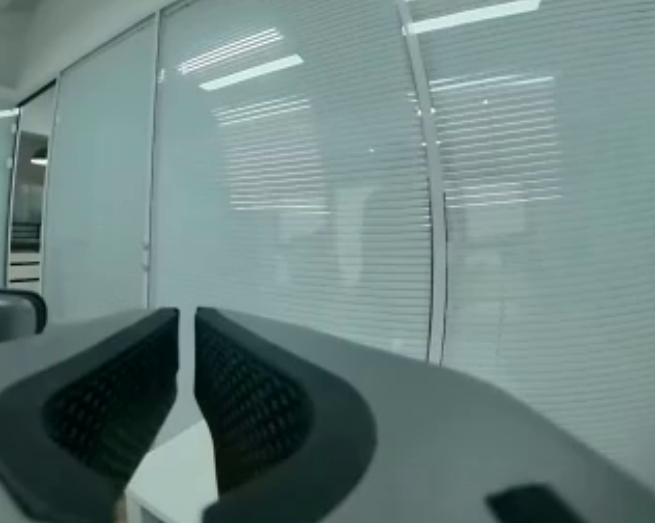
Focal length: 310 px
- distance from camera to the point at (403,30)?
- Roughly 803 mm.
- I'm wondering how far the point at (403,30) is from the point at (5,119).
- Roughly 2992 mm.
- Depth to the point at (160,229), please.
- Roughly 1138 mm.
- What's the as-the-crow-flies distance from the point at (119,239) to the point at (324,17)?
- Roughly 1257 mm.
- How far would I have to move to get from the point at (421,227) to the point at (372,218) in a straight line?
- Roughly 136 mm.
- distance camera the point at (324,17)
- Roughly 863 mm.
